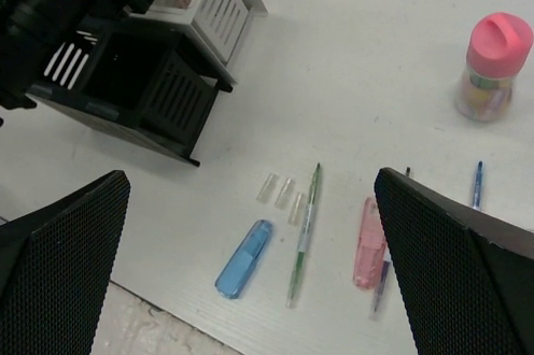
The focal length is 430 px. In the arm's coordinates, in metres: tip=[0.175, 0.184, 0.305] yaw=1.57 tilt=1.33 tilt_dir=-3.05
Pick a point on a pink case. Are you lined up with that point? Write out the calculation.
Pink case: pixel (371, 237)
Spot straight below the gripper: (366, 261)
Gap right in the image ≈ 0.008 m
Gap up in the image ≈ 0.022 m
Image right, in the arm's axes = (cos(yaw), sin(yaw)) = (cos(1.57), sin(1.57)) = (0.001, 1.000)
Image up, in the arm's axes = (-sin(yaw), cos(yaw)) = (-1.000, 0.001)
Move = gap right * image right + gap up * image up = 0.008 * (0.001, 1.000) + 0.022 * (-1.000, 0.001) = (-0.022, 0.008) m
Goal = tip + move = (0.175, 0.184) + (-0.022, 0.008) = (0.153, 0.192) m
Distance to move = sqrt((-0.022)^2 + 0.008^2) = 0.023 m
Lined up (within 0.02 m)? 0.023 >= 0.02, so no
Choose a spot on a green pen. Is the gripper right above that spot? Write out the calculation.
Green pen: pixel (305, 237)
Spot straight below the gripper: (366, 261)
Gap right in the image ≈ -0.057 m
Gap up in the image ≈ 0.026 m
Image right, in the arm's axes = (cos(yaw), sin(yaw)) = (cos(1.57), sin(1.57)) = (0.001, 1.000)
Image up, in the arm's axes = (-sin(yaw), cos(yaw)) = (-1.000, 0.001)
Move = gap right * image right + gap up * image up = -0.057 * (0.001, 1.000) + 0.026 * (-1.000, 0.001) = (-0.026, -0.057) m
Goal = tip + move = (0.175, 0.184) + (-0.026, -0.057) = (0.149, 0.127) m
Distance to move = sqrt((-0.026)^2 + (-0.057)^2) = 0.063 m
Lined up (within 0.02 m)? 0.063 >= 0.02, so no
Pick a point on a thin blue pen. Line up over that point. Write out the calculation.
Thin blue pen: pixel (479, 168)
Spot straight below the gripper: (366, 261)
Gap right in the image ≈ 0.113 m
Gap up in the image ≈ 0.079 m
Image right, in the arm's axes = (cos(yaw), sin(yaw)) = (cos(1.57), sin(1.57)) = (0.001, 1.000)
Image up, in the arm's axes = (-sin(yaw), cos(yaw)) = (-1.000, 0.001)
Move = gap right * image right + gap up * image up = 0.113 * (0.001, 1.000) + 0.079 * (-1.000, 0.001) = (-0.079, 0.113) m
Goal = tip + move = (0.175, 0.184) + (-0.079, 0.113) = (0.096, 0.297) m
Distance to move = sqrt((-0.079)^2 + 0.113^2) = 0.138 m
Already lined up (within 0.02 m)? 0.138 >= 0.02, so no
